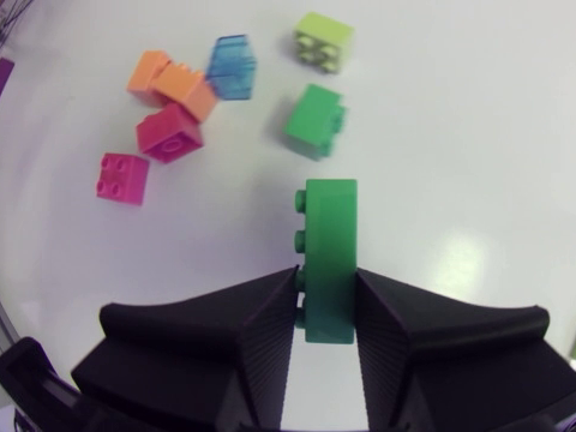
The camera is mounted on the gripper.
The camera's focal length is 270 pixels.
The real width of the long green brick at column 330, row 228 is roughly 19 mm.
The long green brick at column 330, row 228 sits 102 mm from the camera.
